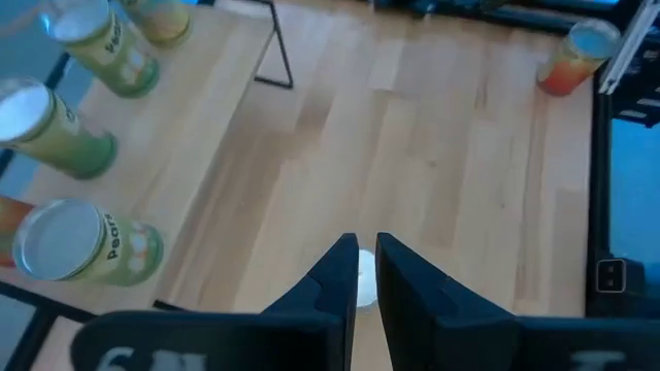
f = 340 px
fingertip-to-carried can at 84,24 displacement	264mm to the left; 98mm up; 275mm forward
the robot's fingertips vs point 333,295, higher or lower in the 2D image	higher
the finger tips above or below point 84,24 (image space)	below
